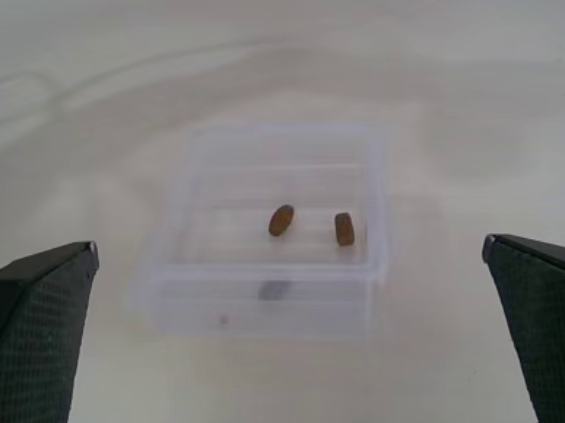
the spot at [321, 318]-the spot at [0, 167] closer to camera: spot at [321, 318]
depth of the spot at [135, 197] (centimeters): 30.8
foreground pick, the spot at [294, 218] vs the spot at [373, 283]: spot at [373, 283]
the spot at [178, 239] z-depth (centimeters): 27.6
